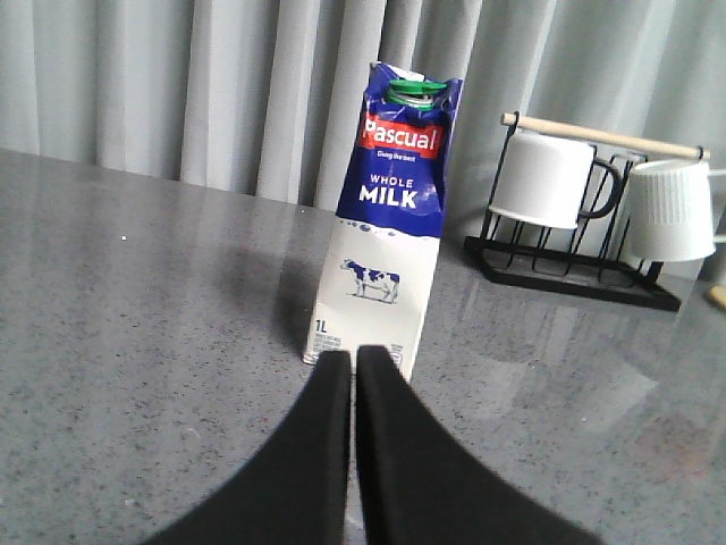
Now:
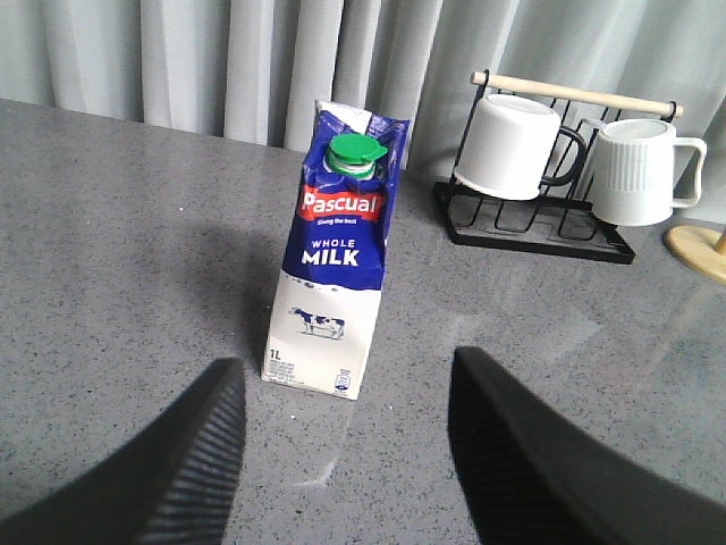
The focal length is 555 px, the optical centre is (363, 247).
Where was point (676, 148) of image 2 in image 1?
[710, 183]
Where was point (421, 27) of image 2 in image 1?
hidden
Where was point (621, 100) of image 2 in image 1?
[648, 143]
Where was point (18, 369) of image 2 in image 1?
[42, 332]
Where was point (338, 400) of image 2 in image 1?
hidden
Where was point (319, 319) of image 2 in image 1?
[372, 274]
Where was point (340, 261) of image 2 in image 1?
[398, 202]
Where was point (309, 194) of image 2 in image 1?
[369, 122]
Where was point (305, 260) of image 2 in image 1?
[363, 196]
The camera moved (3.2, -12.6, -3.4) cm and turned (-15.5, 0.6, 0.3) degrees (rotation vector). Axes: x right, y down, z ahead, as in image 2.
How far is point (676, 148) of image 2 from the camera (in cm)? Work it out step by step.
Match in image 1: (710, 183)
Lens distortion: small
With the camera's turn undone = (710, 183) rotated by (15.5, -0.6, -0.3) degrees = (726, 21)
Parallax in y = 21 − 148 = -127 px
Pixels from centre = 21 − 247 = -226 px
Depth = (focal length × move down − pixels from centre × move ahead) ÷ parallax = (555 × (-12.6) − (-226) × (-3.4)) ÷ (-127) = (-6993 − 768.4) ÷ (-127) = -7761.4 ÷ (-127) = 61.1 cm
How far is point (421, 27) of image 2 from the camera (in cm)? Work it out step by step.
Match in image 1: hidden, so can't triangulate
Depth ≈ 71.6 cm
